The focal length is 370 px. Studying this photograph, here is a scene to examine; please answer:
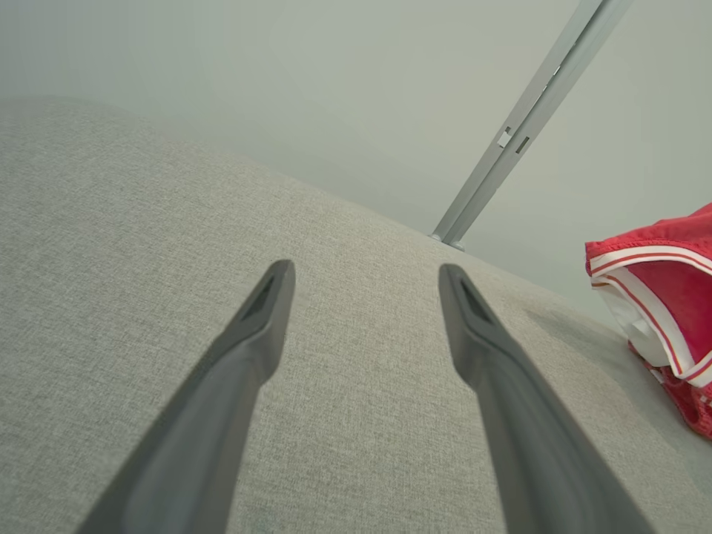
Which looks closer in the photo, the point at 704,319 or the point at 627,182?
the point at 704,319

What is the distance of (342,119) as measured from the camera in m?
0.630

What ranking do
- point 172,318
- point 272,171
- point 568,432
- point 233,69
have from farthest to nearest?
point 233,69 > point 272,171 > point 172,318 > point 568,432

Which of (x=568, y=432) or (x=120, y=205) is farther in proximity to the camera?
(x=120, y=205)

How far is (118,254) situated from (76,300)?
43 mm

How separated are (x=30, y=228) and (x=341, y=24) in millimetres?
514

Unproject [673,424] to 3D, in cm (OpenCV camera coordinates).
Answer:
(31.4, 15.6, 34.7)

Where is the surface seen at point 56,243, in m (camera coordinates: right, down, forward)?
(-0.183, -0.014, 0.215)

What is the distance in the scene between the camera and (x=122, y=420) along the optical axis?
16.5cm

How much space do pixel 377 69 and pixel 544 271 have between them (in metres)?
0.552

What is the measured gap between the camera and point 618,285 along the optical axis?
13.24 inches

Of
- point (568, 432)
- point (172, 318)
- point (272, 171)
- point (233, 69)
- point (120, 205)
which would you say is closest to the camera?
point (568, 432)

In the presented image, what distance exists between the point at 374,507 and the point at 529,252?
0.707m

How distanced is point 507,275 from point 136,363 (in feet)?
1.345

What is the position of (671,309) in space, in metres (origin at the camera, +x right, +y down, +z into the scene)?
(0.293, 0.040, 0.327)

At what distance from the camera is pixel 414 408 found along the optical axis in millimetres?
235

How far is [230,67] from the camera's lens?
57.8cm

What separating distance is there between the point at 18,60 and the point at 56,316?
26.23 inches

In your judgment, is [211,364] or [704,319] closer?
[211,364]

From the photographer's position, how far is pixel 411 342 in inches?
10.98

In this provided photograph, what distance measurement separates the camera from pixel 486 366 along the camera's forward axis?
0.265ft

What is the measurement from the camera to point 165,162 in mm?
331

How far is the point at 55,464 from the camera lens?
143 mm
